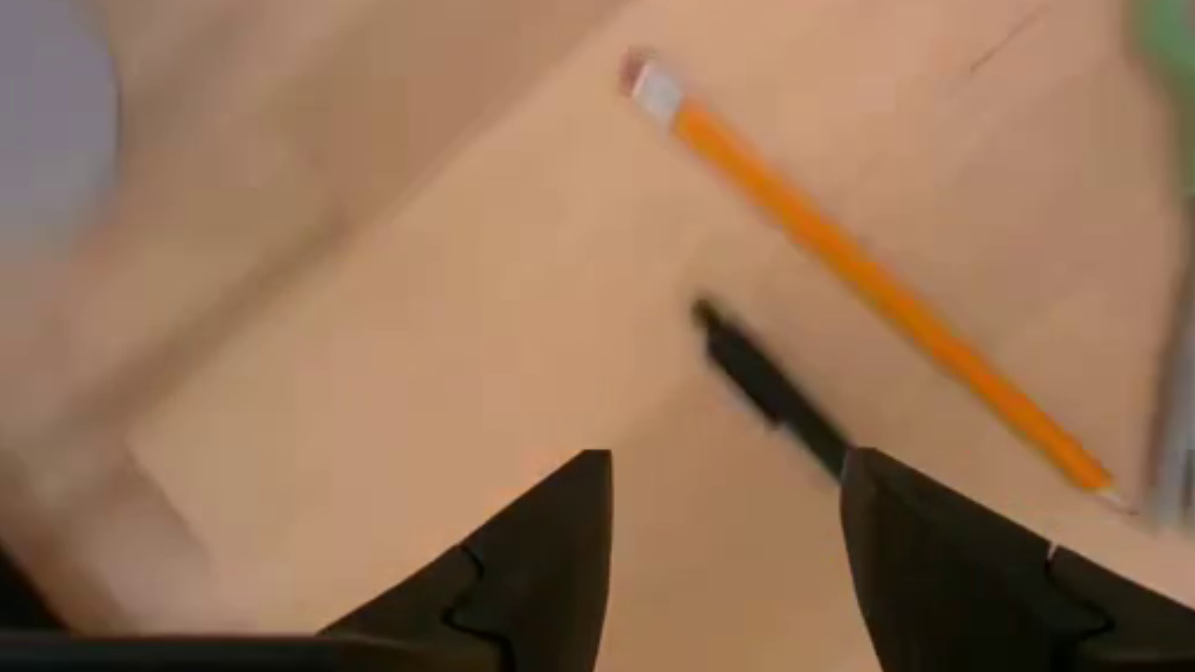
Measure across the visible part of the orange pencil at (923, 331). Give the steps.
Real span ≈ 18.5 cm
Opposite edges: (627, 65), (1115, 503)
Apparent span = √((1115 - 627)² + (503 - 65)²) = 656 px
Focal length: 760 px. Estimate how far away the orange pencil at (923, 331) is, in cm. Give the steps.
Distance from the camera = focal length × real span / apparent span = 760 × 18.5 / 656 = 21.4 cm
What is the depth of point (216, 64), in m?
0.22
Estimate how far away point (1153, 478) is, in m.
0.21
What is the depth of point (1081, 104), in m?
0.20
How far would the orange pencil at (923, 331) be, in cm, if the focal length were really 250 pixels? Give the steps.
Distance from the camera = focal length × real span / apparent span = 250 × 18.5 / 656 = 7.1 cm
